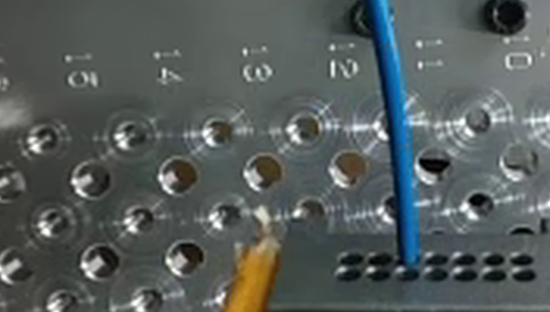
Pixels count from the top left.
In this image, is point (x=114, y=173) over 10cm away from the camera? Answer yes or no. yes
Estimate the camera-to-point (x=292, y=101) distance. 21.9cm
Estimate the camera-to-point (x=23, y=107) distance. 22.9cm
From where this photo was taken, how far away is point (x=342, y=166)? 22.1cm
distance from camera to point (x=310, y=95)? 21.8cm
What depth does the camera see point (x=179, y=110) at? 22.4cm
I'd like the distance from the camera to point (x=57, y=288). 23.6cm
